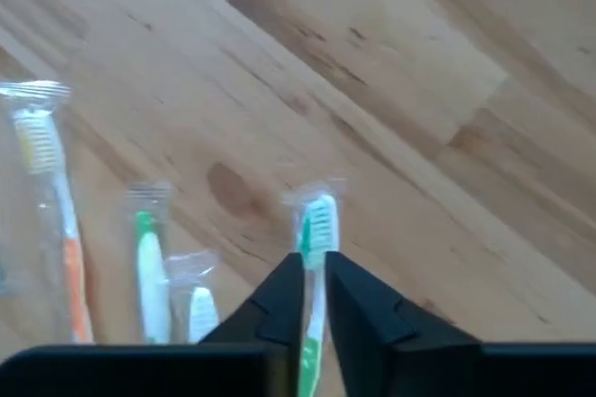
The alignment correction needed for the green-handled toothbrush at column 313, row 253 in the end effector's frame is 0.1 in right and 0.9 in down.
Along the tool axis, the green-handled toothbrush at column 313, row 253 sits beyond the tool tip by 1.9 in.
